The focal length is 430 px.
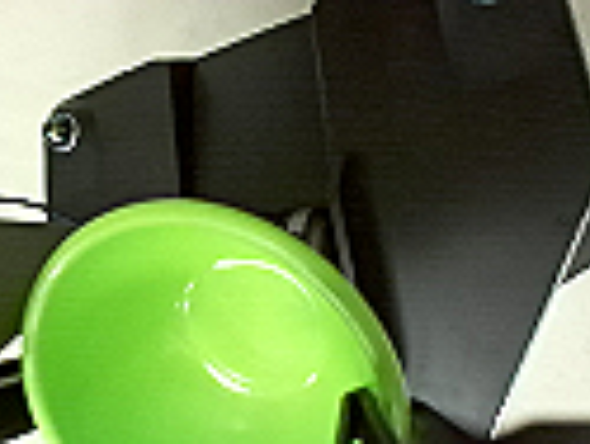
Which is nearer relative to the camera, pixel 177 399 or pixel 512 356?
pixel 177 399

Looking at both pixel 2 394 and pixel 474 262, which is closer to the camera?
pixel 2 394

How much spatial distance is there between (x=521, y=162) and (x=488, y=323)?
0.140 metres

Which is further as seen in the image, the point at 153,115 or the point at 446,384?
the point at 153,115

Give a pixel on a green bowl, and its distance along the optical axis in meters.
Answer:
(205, 337), 0.180 meters

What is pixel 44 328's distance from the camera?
16.2 cm

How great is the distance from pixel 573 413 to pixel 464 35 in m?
0.544

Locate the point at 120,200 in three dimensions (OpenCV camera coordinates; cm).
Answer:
(-21.5, -2.6, 53.9)

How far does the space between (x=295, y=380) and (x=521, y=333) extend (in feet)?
0.831

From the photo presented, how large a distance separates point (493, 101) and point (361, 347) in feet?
1.035

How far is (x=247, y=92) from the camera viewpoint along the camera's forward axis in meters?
0.524

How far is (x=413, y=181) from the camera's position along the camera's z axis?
0.386 meters

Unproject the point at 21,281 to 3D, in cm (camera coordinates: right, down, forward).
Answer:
(-10.1, 2.2, 16.2)

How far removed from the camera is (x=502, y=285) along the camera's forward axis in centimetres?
34.9

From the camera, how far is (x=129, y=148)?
54.3 centimetres

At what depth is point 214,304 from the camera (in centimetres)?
17.7

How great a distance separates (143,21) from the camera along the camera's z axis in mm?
896

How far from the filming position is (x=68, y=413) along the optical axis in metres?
0.163
